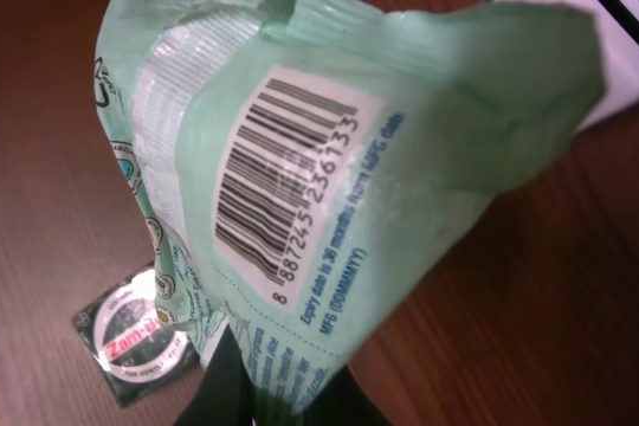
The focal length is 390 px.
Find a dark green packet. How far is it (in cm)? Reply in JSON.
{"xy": [142, 353], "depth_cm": 21.7}
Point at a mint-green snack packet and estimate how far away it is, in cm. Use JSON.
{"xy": [327, 124], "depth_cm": 5.6}
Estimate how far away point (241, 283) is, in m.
0.067
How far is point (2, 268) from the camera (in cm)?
25.6
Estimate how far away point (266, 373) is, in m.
0.067
